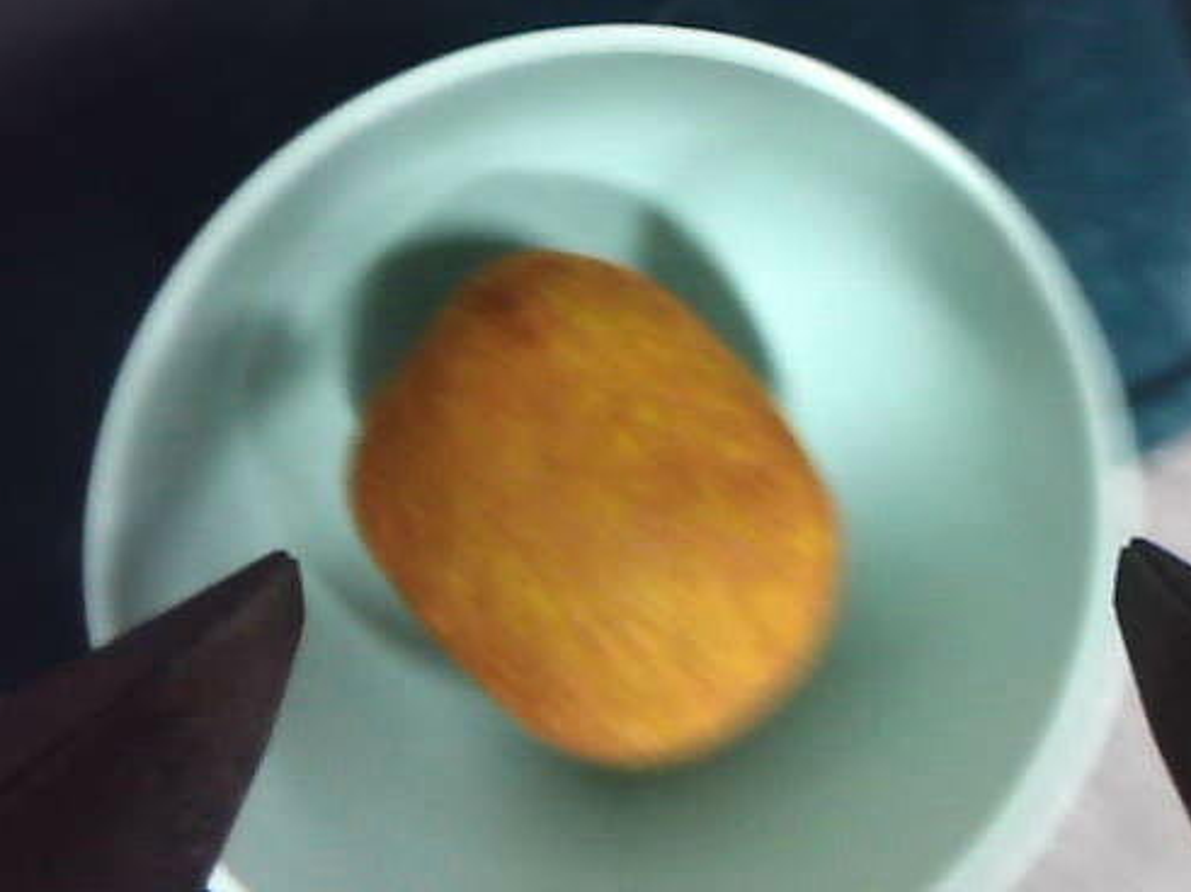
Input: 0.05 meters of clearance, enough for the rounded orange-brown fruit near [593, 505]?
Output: no
